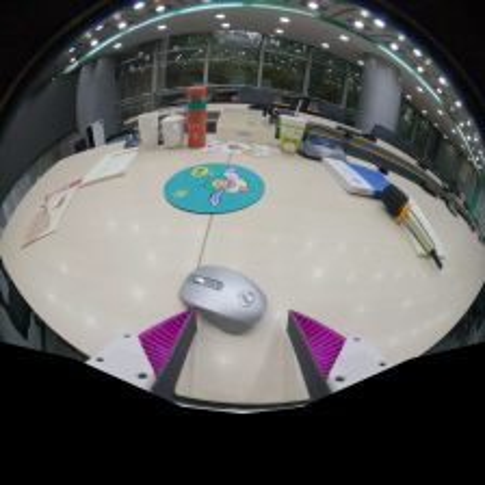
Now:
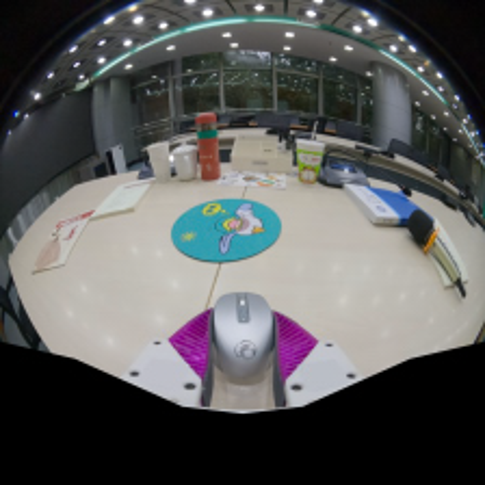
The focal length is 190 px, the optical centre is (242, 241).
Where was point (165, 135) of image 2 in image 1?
[146, 109]
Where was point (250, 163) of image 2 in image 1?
[234, 134]
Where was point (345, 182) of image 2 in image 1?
[323, 156]
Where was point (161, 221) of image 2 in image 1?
[152, 183]
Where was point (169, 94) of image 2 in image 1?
[154, 70]
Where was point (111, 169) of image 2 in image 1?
[90, 145]
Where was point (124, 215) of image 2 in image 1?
[114, 179]
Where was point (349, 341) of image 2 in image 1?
[329, 281]
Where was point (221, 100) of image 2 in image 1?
[205, 76]
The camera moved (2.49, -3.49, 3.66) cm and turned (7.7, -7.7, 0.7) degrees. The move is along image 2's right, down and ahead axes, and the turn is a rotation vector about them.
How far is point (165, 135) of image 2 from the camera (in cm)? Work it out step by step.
Same point in image 1: (146, 109)
Lens distortion: too large to triangulate
Depth by eye ≈ 423.6 cm
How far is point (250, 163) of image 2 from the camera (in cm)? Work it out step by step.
Same point in image 1: (234, 134)
Lens distortion: too large to triangulate
Depth by eye ≈ 62.6 cm
